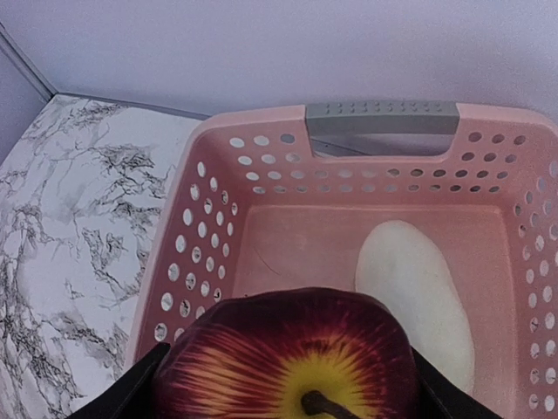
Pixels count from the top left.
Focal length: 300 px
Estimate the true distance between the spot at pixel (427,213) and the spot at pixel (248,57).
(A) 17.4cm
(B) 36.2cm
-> (A)
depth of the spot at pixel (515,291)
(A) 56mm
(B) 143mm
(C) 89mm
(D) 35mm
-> (B)
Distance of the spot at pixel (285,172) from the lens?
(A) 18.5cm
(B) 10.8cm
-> (A)
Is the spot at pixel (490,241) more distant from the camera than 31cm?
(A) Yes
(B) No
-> (B)
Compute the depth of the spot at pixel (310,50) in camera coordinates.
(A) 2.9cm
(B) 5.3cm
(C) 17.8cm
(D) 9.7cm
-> (C)
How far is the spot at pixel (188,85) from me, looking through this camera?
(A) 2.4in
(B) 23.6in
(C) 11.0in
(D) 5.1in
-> (C)
